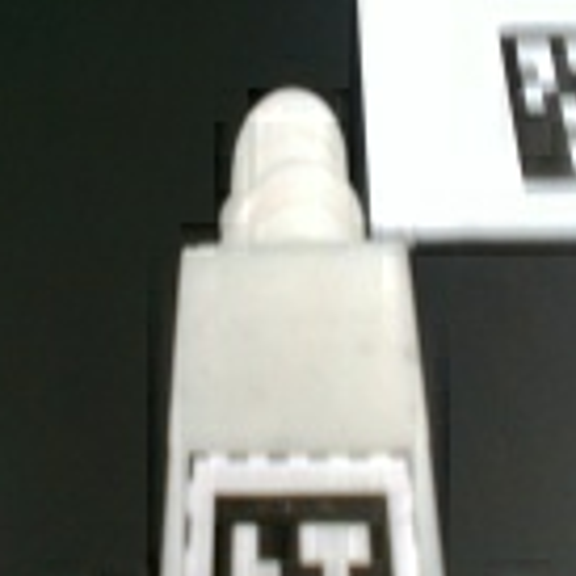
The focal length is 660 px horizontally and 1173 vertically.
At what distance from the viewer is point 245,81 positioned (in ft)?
0.80

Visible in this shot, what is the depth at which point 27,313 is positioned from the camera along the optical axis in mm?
211

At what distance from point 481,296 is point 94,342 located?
122 mm

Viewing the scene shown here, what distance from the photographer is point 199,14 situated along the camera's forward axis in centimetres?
25.5

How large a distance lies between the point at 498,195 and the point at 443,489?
65mm

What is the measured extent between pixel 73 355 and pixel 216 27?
9.2cm

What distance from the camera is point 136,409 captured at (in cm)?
19.9

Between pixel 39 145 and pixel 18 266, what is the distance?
0.03 metres

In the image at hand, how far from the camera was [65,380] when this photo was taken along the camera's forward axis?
0.665ft

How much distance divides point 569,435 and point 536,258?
3.5cm

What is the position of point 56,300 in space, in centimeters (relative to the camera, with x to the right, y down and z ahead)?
(-7.5, 0.2, 21.3)

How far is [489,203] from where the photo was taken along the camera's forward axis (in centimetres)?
22.3

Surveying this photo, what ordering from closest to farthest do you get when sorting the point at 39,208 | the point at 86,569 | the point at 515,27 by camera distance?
the point at 86,569, the point at 39,208, the point at 515,27

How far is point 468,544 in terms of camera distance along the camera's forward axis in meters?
0.19

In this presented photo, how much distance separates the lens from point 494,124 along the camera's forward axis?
0.23 meters

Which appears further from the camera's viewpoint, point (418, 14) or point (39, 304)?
point (418, 14)

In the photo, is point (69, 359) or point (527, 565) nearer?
point (527, 565)

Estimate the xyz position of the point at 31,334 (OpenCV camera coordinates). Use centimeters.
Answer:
(-8.2, 0.8, 20.8)

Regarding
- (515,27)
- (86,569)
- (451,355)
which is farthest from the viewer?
(515,27)

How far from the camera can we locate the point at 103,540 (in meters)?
0.19

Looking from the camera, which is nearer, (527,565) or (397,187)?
(527,565)

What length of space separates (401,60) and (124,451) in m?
0.13

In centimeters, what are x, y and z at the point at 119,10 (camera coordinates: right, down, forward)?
(-6.6, -6.1, 25.8)
